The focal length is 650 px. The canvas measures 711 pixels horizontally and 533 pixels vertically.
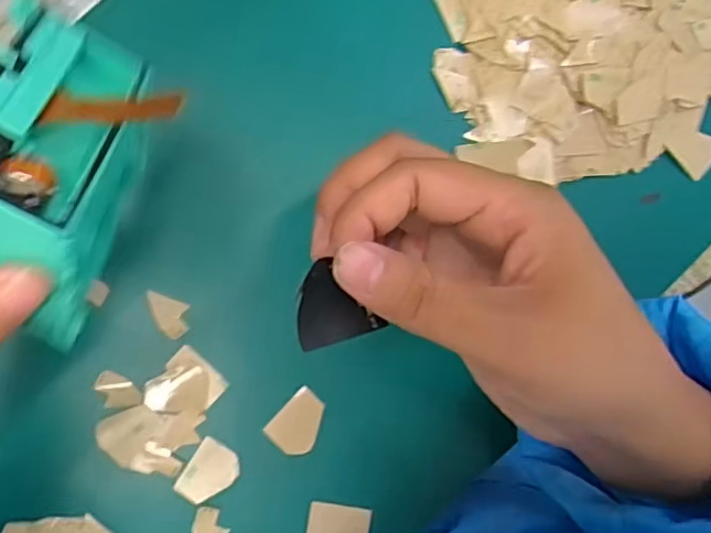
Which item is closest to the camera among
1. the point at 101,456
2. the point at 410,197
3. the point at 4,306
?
the point at 4,306

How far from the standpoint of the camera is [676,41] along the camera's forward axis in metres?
0.340

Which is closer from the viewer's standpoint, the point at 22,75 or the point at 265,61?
the point at 22,75

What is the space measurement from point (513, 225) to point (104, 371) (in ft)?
0.674

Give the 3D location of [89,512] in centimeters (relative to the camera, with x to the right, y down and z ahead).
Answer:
(-12.6, 11.7, 30.5)

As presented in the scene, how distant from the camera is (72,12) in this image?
303 millimetres

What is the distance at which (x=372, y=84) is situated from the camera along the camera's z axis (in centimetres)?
33.4

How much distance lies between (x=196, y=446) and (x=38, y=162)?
185mm

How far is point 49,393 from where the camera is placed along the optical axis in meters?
0.300

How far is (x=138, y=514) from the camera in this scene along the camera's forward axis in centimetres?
30.8

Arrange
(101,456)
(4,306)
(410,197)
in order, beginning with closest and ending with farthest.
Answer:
(4,306) → (410,197) → (101,456)

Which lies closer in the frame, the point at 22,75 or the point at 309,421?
the point at 22,75

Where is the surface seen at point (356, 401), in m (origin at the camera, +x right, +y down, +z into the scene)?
(0.000, 0.067, 0.325)

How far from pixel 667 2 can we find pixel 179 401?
1.043 feet

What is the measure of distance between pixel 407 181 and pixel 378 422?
160 millimetres

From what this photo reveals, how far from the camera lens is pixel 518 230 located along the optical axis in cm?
20.5

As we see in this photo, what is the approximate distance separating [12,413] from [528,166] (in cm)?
27.6

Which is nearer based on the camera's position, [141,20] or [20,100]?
[20,100]

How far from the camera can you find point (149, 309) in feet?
1.018

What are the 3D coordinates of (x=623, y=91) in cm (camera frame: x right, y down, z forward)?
(13.1, -8.6, 32.8)

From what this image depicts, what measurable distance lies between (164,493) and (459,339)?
19.0cm

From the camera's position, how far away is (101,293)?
0.305 meters

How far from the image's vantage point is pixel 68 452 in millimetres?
303
